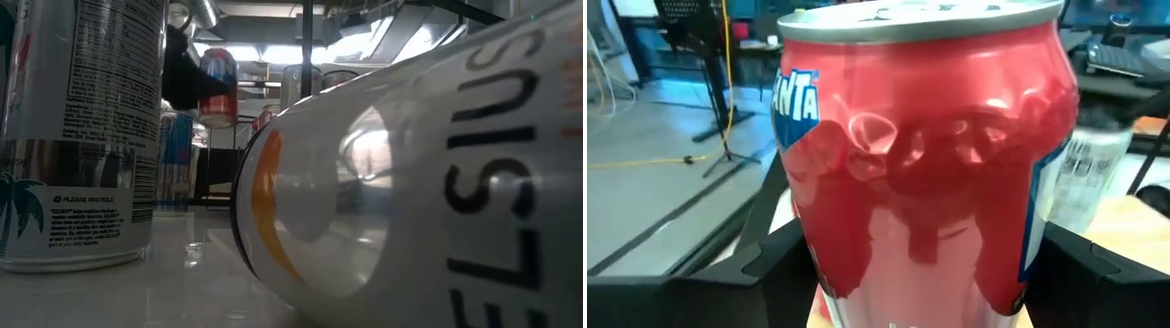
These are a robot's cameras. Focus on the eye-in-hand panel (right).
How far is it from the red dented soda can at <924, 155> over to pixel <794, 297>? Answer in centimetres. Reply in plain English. A straight line from the red dented soda can at <924, 155> to pixel <794, 297> would be 5.6 cm long.
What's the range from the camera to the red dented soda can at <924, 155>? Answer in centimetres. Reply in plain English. The camera is separated from the red dented soda can at <924, 155> by 5.0 cm.
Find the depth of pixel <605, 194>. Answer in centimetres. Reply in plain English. In this image, the depth of pixel <605, 194> is roughly 184.4 cm.
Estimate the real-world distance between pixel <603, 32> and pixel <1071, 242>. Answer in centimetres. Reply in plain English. distance from pixel <603, 32> to pixel <1071, 242> is roughly 458.1 cm
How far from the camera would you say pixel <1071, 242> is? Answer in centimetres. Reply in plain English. From the lens, pixel <1071, 242> is about 7.4 cm away.
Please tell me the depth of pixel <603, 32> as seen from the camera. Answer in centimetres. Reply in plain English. Pixel <603, 32> is at a depth of 316.0 cm.
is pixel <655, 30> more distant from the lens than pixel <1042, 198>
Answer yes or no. Yes
